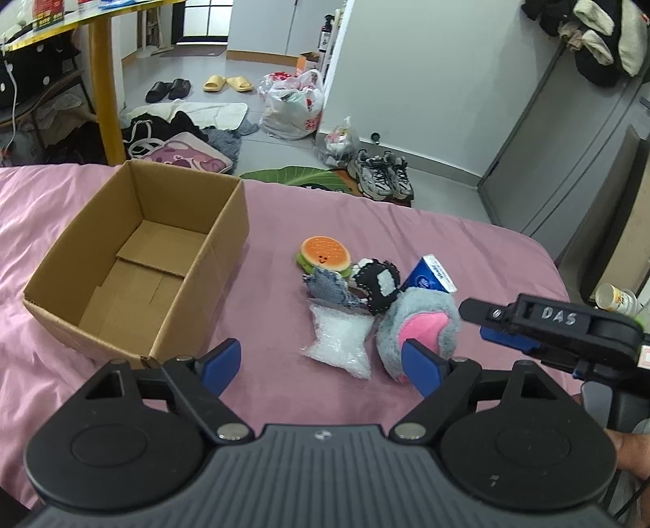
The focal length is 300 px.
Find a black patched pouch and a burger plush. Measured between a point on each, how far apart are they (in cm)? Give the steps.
Black patched pouch: pixel (378, 284), depth ~ 30.6 cm
Burger plush: pixel (325, 254), depth ~ 33.5 cm
Difference in the image plane ~ 6.3 cm
Depth difference = 33.5 - 30.6 = 2.9 cm
Straight-line distance = sqrt(difference in the image plane**2 + depth difference**2) = sqrt(6.3**2 + 2.9**2) = 6.9 cm
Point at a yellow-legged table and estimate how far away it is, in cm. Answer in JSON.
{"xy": [102, 81], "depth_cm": 57.5}
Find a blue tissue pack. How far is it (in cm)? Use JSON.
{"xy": [431, 276], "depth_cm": 30.2}
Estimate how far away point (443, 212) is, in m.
1.251
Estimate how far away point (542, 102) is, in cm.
92.1
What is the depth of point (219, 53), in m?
1.945
